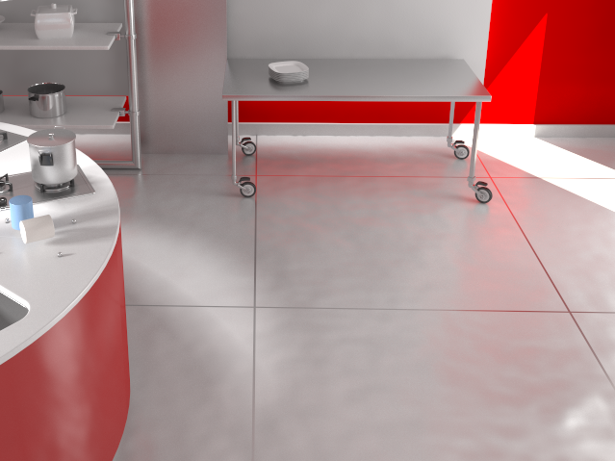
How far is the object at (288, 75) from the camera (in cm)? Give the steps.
Endpoints: (270, 76), (308, 75)
Actual size ≈ 23.5 cm
Size in the image = √((308 - 270)² + (76 - 75)²) = 38 px
Focal length ≈ 850 px
Distance = focal length × actual size / size in the image = 850 × 23.5 / 38 = 525.7 cm
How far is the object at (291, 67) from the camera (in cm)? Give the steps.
Endpoints: (268, 65), (308, 69)
Actual size ≈ 24.8 cm
Size in the image = √((308 - 268)² + (69 - 65)²) = 40 px
Distance = focal length × actual size / size in the image = 850 × 24.8 / 40 = 527.0 cm
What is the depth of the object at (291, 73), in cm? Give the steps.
Endpoints: (268, 70), (308, 72)
Actual size ≈ 24.8 cm
Size in the image = √((308 - 268)² + (72 - 70)²) = 40 px
Distance = focal length × actual size / size in the image = 850 × 24.8 / 40 = 527.0 cm
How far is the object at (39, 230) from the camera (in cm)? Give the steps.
Endpoints: (20, 233), (53, 225)
Actual size ≈ 11.9 cm
Size in the image = √((53 - 20)² + (233 - 225)²) = 34 px
Distance = focal length × actual size / size in the image = 850 × 11.9 / 34 = 297.5 cm
